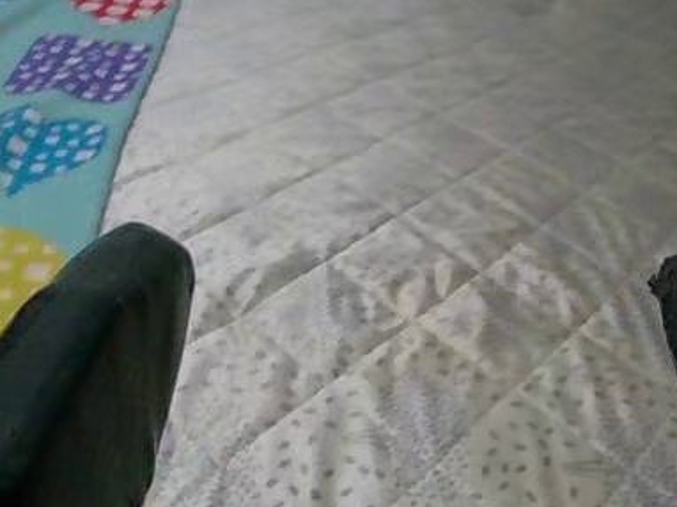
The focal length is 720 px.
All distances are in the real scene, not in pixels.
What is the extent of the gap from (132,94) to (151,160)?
0.116 metres

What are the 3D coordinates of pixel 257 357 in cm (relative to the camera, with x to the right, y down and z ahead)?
(-5.9, 7.6, 53.8)

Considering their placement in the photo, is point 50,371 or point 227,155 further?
point 227,155

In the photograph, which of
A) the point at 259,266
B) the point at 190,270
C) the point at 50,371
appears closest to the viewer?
the point at 50,371

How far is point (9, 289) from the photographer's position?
55.0 centimetres

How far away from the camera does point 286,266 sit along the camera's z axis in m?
0.612

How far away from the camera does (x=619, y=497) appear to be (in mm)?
484

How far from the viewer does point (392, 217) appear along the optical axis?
678 millimetres

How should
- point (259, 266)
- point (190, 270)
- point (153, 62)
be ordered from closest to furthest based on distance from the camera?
point (190, 270)
point (259, 266)
point (153, 62)

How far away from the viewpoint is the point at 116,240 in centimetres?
8.7

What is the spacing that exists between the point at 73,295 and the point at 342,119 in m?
0.737

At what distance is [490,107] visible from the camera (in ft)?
2.819

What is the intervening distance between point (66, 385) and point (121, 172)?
0.640 meters

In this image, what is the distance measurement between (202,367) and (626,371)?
330 millimetres

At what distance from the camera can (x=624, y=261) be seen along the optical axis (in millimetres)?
673

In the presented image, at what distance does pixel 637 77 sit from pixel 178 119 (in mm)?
635

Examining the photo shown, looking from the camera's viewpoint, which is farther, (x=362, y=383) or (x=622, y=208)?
(x=622, y=208)

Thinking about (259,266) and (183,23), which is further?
(183,23)

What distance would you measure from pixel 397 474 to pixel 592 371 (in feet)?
0.626

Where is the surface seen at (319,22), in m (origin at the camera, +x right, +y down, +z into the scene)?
(-0.024, -0.310, 0.964)

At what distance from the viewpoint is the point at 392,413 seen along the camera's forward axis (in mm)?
513

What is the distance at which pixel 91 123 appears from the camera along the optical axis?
71.9cm

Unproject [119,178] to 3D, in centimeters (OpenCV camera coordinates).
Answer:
(-19.8, -6.9, 66.6)
